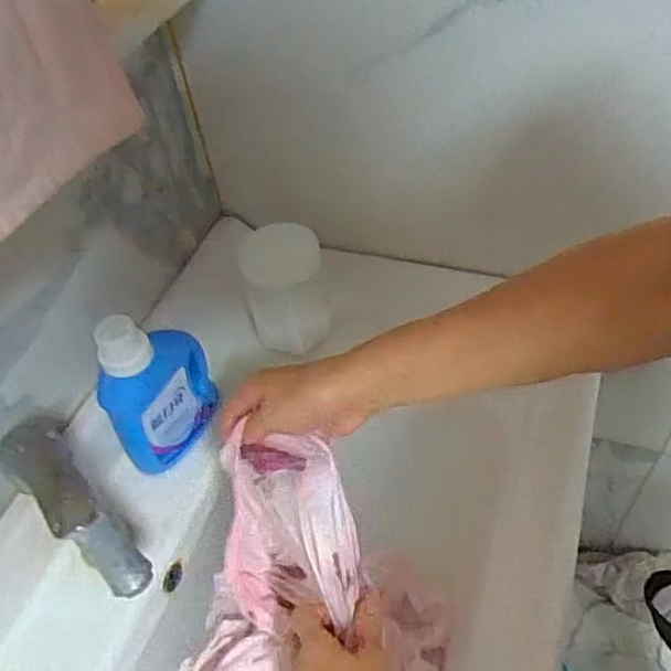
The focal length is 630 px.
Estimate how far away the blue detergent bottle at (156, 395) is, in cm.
61.2
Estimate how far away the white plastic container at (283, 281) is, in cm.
72.2
